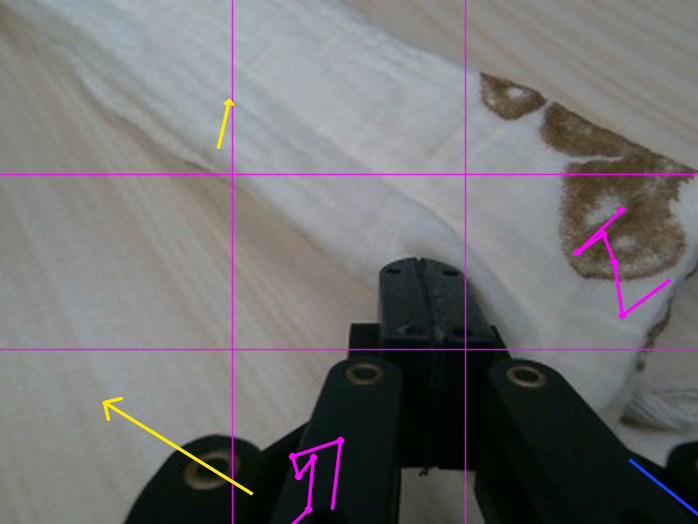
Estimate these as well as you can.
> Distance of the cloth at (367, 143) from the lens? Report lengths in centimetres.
12 centimetres or so.
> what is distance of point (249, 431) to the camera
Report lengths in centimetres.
Around 11 centimetres.
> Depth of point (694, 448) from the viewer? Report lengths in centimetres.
Roughly 5 centimetres from the viewpoint.
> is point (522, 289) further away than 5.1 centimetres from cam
yes
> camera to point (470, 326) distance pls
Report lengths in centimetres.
I'd estimate 8 centimetres.
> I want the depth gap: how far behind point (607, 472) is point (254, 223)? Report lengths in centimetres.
Around 8 centimetres deeper.
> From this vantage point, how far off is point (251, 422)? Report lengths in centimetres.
Around 11 centimetres.
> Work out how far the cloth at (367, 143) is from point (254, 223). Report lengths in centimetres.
That's roughly 4 centimetres.
